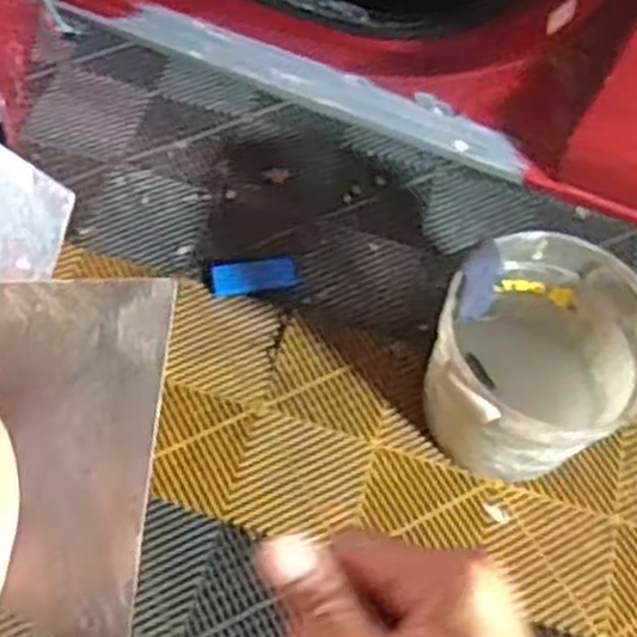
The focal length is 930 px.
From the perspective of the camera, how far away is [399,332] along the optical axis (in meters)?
1.57

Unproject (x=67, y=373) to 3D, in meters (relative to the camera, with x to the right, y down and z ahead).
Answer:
(-0.093, 0.020, 0.341)

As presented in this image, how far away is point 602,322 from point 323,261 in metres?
0.47

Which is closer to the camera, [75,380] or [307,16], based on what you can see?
[75,380]

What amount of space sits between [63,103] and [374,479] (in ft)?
2.95

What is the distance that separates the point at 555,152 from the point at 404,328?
15.56 inches

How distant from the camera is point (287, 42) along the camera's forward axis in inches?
57.48

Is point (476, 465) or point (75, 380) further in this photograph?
point (476, 465)

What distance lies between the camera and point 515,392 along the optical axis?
57.76 inches

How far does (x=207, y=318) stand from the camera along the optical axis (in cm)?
156.6

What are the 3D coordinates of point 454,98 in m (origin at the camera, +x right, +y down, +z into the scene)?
(0.203, -0.329, 1.389)

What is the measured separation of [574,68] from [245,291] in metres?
0.65

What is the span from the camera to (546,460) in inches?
55.26

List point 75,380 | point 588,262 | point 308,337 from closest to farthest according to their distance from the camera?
point 75,380
point 588,262
point 308,337

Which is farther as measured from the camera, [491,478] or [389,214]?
[389,214]

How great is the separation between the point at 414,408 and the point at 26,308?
4.037 feet

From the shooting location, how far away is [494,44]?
130.2 cm

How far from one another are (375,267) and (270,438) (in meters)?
0.35

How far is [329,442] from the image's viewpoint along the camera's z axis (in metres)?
1.50

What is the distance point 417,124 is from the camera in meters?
1.44

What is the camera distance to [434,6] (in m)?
1.35

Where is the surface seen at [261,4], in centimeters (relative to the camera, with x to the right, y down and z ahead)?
(-9.0, -49.5, 143.8)

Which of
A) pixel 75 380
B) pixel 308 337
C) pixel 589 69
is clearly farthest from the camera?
pixel 308 337
